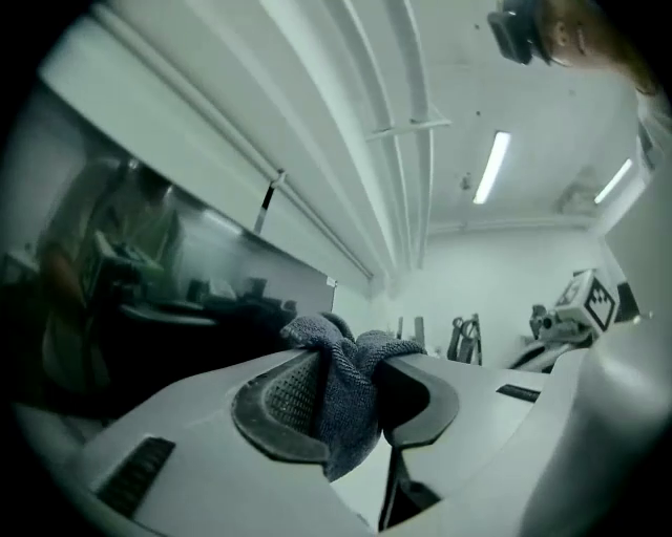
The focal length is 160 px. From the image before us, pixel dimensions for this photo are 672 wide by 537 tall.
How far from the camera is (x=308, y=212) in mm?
898

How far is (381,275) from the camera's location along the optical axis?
7.047ft

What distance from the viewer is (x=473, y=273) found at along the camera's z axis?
235.0 centimetres

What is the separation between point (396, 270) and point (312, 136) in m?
2.36

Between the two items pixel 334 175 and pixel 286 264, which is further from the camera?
pixel 334 175

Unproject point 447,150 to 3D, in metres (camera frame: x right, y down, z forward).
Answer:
(1.482, -1.636, 1.637)

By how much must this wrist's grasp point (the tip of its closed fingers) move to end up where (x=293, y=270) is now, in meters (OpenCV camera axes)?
(-0.053, -0.052, 0.042)

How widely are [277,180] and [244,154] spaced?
0.19 meters

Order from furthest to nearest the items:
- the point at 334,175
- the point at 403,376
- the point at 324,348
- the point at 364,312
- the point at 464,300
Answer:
the point at 464,300
the point at 364,312
the point at 334,175
the point at 324,348
the point at 403,376

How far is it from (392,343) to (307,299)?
0.10m

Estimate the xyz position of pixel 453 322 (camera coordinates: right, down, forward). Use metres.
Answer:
(1.656, 0.790, 1.985)

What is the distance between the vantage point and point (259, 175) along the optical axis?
60.6cm

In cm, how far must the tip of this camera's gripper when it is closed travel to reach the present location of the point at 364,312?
179.0

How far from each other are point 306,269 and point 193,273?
11.0 cm

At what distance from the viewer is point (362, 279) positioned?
186.9 cm

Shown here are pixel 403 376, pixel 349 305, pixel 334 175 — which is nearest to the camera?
pixel 403 376

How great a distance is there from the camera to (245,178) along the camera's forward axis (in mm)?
538

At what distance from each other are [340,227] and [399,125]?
2.382 feet

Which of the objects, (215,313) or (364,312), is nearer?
(215,313)

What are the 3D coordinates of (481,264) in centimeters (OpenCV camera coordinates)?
(255.0, -7.3, 231.8)

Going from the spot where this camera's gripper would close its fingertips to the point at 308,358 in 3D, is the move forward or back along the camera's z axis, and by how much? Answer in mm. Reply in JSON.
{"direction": "back", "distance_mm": 25}

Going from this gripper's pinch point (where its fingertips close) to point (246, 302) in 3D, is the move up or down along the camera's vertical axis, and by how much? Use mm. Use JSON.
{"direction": "up", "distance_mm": 30}

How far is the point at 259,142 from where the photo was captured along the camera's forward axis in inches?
20.49

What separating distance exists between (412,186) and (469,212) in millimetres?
1361

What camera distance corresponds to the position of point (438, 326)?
2.35 meters

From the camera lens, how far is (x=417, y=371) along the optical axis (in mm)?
62

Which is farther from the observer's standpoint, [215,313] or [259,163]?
[259,163]
